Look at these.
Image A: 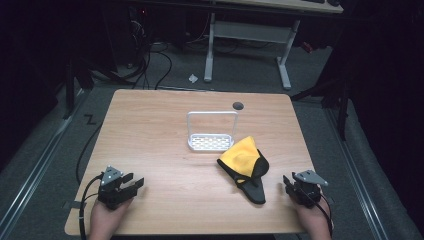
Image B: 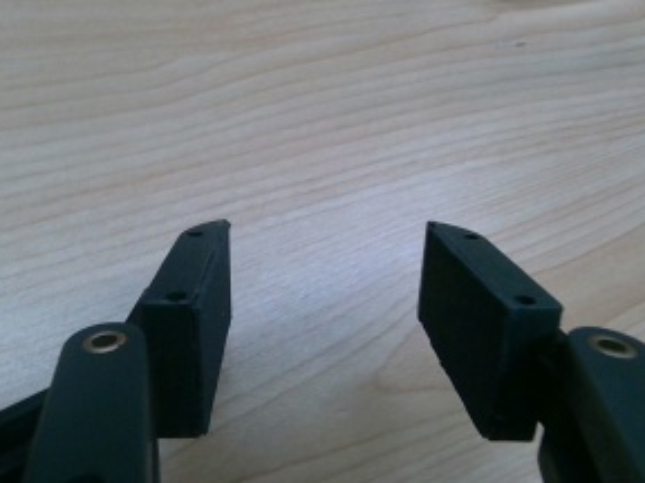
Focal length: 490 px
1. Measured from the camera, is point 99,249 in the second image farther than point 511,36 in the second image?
Nope
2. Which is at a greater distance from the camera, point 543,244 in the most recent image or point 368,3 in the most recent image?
point 368,3 in the most recent image
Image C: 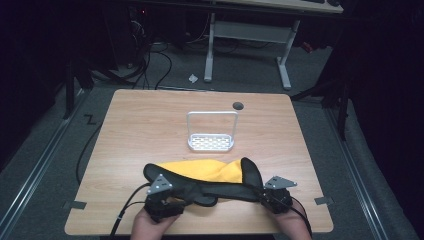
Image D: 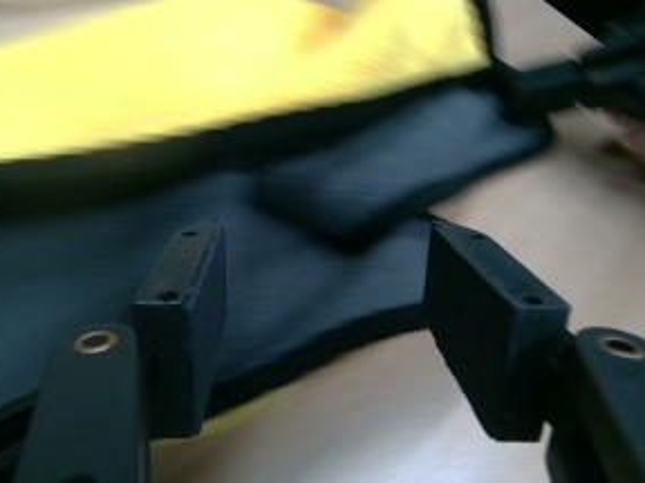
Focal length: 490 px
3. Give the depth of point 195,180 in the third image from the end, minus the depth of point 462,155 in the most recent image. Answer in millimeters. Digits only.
-106
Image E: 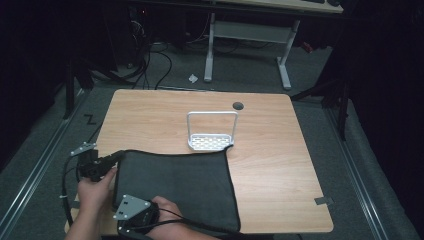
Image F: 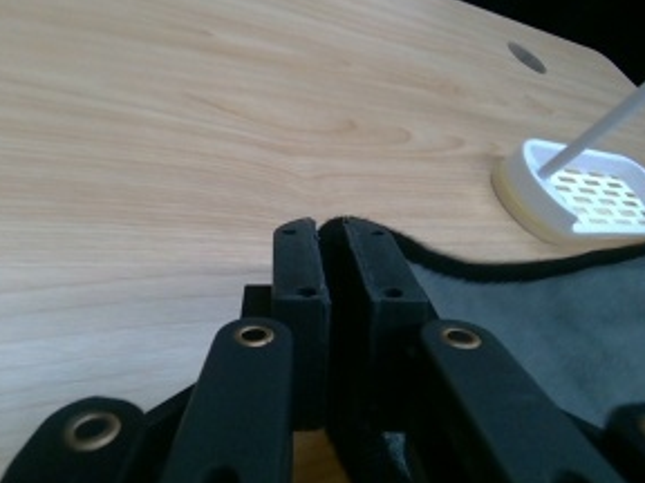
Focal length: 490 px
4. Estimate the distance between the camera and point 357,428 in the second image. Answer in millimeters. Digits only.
115
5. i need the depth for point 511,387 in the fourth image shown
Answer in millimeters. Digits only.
76
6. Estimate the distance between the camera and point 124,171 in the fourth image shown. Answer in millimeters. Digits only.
160
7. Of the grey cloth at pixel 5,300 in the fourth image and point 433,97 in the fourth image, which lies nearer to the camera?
grey cloth at pixel 5,300 in the fourth image
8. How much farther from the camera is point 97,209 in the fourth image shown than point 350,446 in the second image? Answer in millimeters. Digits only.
38
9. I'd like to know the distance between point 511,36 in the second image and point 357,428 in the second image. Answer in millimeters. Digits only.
195
